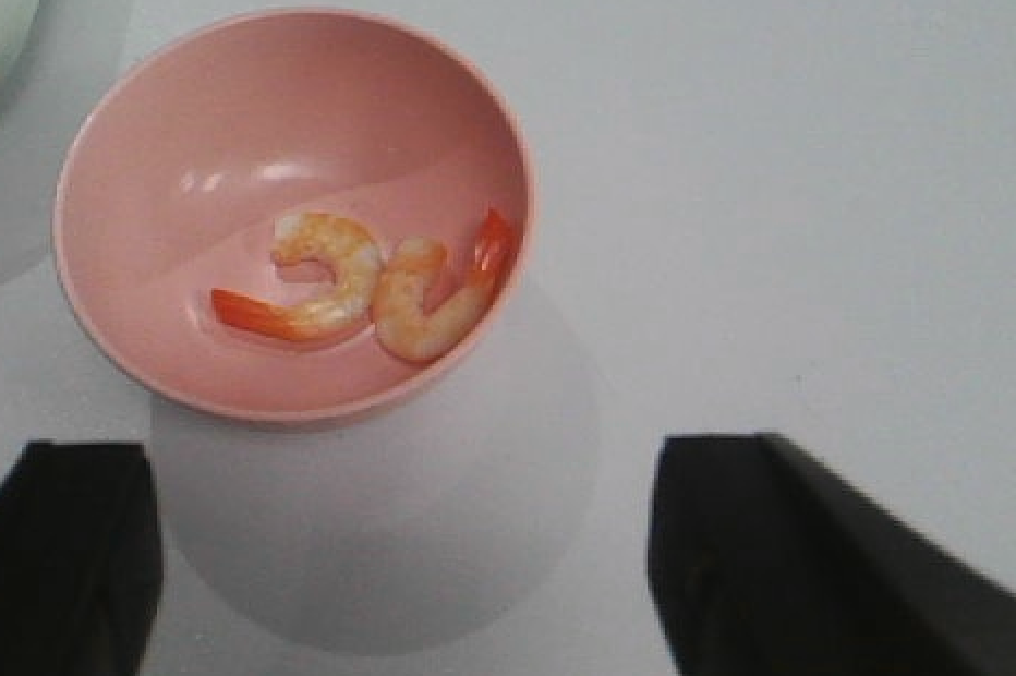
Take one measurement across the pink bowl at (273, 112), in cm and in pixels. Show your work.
Physical size ≈ 13.1 cm
Edges: (55, 216), (530, 216)
Size in pixels = 530 − 55 = 475 px
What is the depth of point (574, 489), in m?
0.317
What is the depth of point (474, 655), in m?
0.295
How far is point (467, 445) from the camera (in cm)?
32.4
